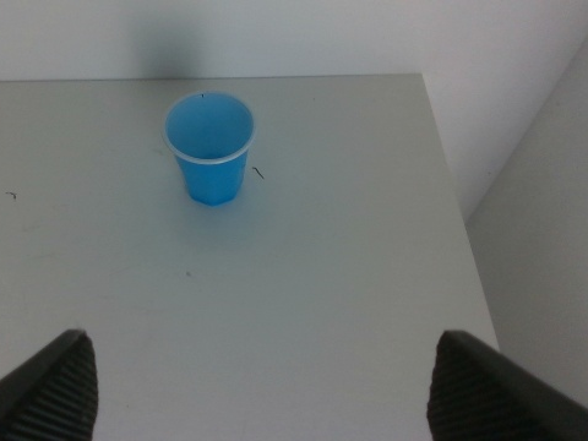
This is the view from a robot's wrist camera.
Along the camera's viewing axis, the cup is forty-seven centimetres out.
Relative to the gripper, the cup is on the left.
